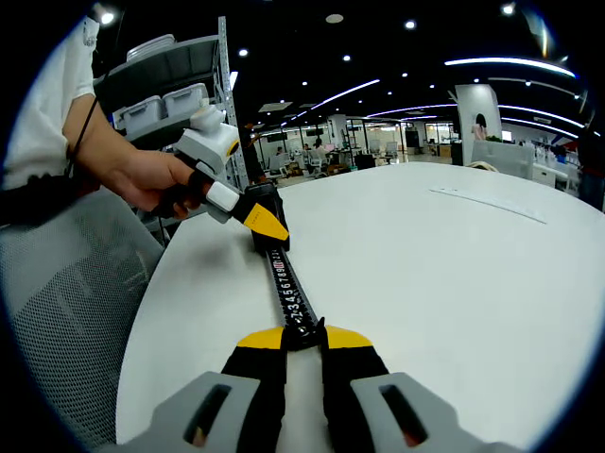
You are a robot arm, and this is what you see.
The 3D distance between the spot at (223,257) and the spot at (367,196) comes to 31.7 cm.
The 3D distance between the spot at (321,368) and the spot at (392,304) comes to 7.3 cm.
The 3D distance between the spot at (321,256) and the spot at (420,362) comes to 15.7 cm.
Comparing how far the spot at (321,256) and the spot at (321,368) are from the camera, the nearer is the spot at (321,368).
Between the spot at (223,257) and the spot at (392,304), the one closer to the camera is the spot at (392,304).
The spot at (367,196) has a depth from the camera of 42.1 cm.
The picture puts the spot at (188,279) at a depth of 22.1 cm.
From the look of it, the spot at (420,362) is 8.6 cm from the camera.
